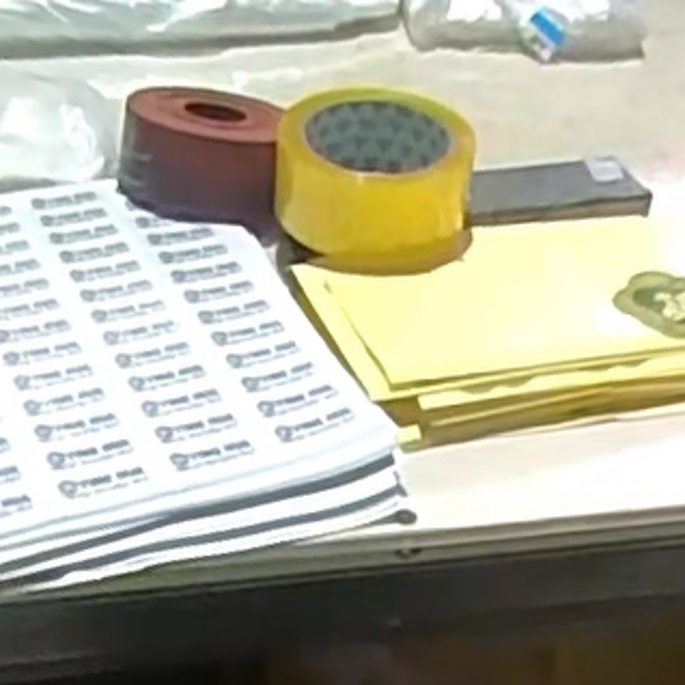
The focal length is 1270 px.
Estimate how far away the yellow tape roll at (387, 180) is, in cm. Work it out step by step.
Edges: (274, 178), (471, 178)
Real span ~ 10.7 cm
Apparent span = 471 - 274 = 197 px
Distance from the camera = focal length * real span / apparent span = 1270 * 10.7 / 197 = 69.0 cm
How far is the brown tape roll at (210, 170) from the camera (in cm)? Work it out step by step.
Edges: (119, 160), (275, 160)
Real span ~ 8.9 cm
Apparent span = 275 - 119 = 156 px
Distance from the camera = focal length * real span / apparent span = 1270 * 8.9 / 156 = 72.5 cm
